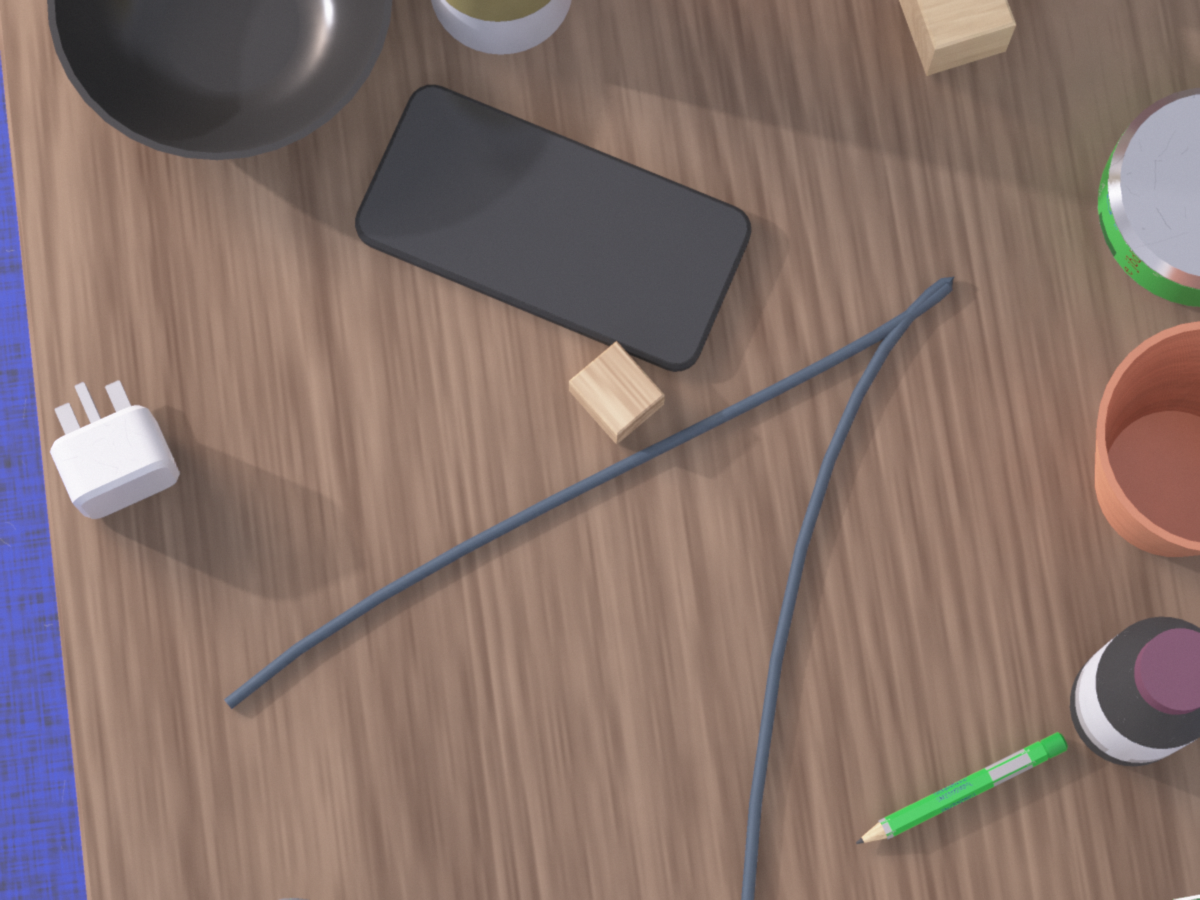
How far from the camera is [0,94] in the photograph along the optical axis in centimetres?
211.6

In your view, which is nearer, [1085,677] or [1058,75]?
[1085,677]

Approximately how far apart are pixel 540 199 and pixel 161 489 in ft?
0.634

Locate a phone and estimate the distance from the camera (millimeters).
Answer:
[553,227], 1246 millimeters

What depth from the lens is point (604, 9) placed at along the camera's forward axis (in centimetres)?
127.4

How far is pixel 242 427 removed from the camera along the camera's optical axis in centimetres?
123.8

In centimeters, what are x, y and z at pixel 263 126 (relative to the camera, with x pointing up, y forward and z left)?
(13.2, 124.9, 13.7)

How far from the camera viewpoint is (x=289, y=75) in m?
1.263

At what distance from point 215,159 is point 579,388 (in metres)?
0.171

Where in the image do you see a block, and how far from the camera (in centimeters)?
[616,392], 122.2 centimeters

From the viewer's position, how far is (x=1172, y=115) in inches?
48.36

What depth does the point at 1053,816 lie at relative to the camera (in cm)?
120.6

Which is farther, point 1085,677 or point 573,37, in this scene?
point 573,37

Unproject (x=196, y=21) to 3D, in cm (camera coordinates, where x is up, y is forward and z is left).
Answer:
(17.8, 126.8, 16.7)

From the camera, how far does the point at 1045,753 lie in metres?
1.204

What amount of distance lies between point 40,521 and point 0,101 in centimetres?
29.8

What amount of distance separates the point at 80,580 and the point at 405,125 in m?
0.227

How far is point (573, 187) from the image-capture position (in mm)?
1250
